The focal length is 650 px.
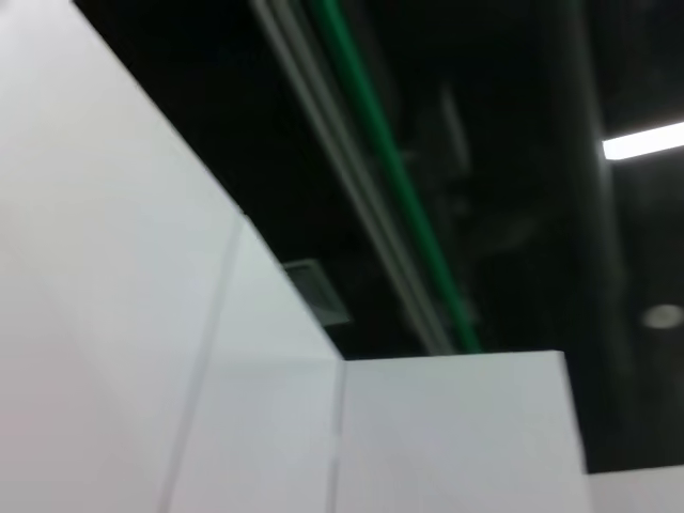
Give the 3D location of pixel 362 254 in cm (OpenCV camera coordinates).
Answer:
(13.2, -2.2, 307.0)

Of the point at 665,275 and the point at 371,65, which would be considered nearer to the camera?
the point at 371,65

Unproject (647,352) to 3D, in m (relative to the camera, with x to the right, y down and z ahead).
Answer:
(1.809, 0.538, 3.811)

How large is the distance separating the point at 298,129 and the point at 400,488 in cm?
187.5

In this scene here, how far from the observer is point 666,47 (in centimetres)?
250.7

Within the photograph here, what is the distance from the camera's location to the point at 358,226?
296.1 cm

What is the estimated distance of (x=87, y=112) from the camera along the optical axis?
0.712 metres

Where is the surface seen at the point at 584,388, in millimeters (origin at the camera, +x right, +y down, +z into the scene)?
(1549, 804, 4084)

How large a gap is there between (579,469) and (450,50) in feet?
6.358

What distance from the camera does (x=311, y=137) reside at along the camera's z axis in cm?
267.8

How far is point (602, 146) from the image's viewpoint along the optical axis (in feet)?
9.285

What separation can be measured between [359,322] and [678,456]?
258.1 centimetres

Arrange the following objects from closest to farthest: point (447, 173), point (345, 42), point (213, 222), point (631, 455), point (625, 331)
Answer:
point (213, 222)
point (345, 42)
point (447, 173)
point (625, 331)
point (631, 455)

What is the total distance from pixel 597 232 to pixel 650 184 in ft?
1.024

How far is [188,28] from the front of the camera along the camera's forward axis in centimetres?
243.4

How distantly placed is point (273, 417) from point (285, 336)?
141mm

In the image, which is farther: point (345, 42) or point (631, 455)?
point (631, 455)

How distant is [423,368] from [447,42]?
173.3cm

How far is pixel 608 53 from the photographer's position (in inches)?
100.31

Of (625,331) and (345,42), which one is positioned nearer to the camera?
(345,42)

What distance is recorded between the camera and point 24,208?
23.67 inches

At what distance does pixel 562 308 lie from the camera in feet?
11.511

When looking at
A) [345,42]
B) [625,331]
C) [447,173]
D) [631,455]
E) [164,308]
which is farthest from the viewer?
[631,455]
